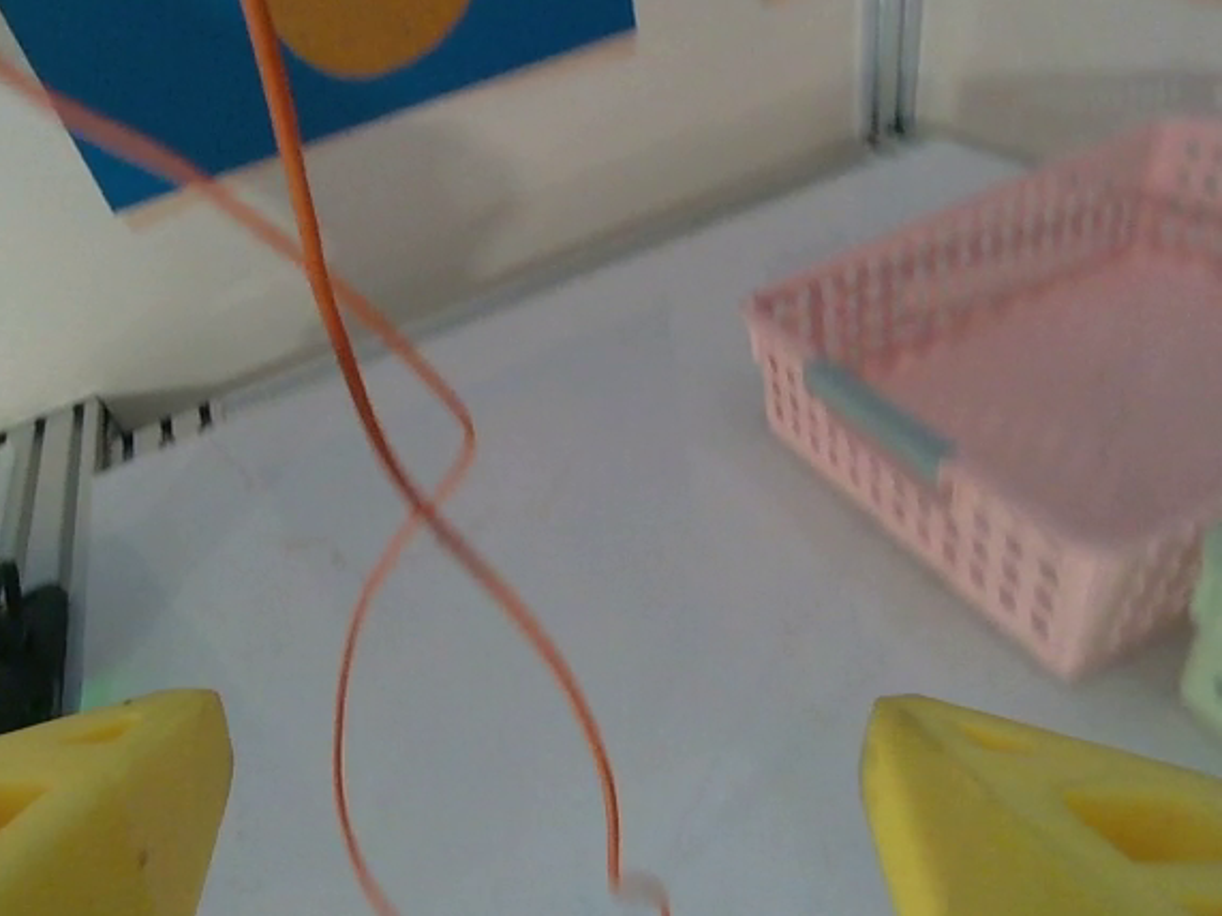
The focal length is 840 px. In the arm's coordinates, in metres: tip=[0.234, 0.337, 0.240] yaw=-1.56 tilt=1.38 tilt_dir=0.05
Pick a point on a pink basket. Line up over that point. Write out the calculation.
Pink basket: at (1009, 435)
Spot straight below the gripper: below the image
Gap right in the image ≈ 0.195 m
Gap up in the image ≈ 0.273 m
Image right, in the arm's axes = (cos(yaw), sin(yaw)) = (cos(-1.56), sin(-1.56)) = (0.011, -1.000)
Image up, in the arm's axes = (-sin(yaw), cos(yaw)) = (1.000, 0.011)
Move = gap right × image right + gap up × image up = 0.195 × (0.011, -1.000) + 0.273 × (1.000, 0.011) = (0.275, -0.192) m
Goal = tip + move = (0.234, 0.337) + (0.275, -0.192) = (0.509, 0.145) m
Distance to move = √(0.275² + (-0.192)²) = 0.335 m
Lined up already (within 0.02 m)? 0.335 ≥ 0.02, so no
